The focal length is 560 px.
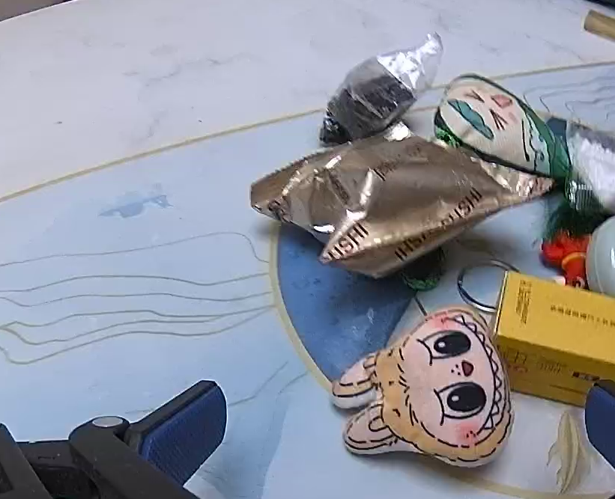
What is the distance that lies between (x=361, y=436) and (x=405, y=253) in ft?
0.241

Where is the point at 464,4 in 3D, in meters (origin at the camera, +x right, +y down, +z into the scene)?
(0.136, -0.225, 0.461)

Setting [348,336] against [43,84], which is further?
[43,84]

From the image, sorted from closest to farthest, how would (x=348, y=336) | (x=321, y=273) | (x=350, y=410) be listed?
(x=350, y=410), (x=348, y=336), (x=321, y=273)

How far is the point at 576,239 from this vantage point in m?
0.229

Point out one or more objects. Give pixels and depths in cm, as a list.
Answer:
- plush face charm [436, 397]: 15.7 cm
- gold foil pouch [391, 203]: 20.6 cm
- green-haired plush [496, 120]: 24.9 cm

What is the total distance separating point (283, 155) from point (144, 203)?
0.077m

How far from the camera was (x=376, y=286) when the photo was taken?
0.230m

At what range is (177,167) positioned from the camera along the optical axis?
292 mm

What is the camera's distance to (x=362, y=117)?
27.8 cm

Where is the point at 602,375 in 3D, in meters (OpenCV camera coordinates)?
(0.098, 0.043, 0.167)

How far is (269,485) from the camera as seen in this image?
0.171m

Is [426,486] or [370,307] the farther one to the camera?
[370,307]

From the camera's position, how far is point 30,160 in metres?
0.303

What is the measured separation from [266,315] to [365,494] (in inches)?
3.23

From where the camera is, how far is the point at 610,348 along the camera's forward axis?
0.540 feet

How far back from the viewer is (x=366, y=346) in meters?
0.209

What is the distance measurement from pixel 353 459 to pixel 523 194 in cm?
12.4
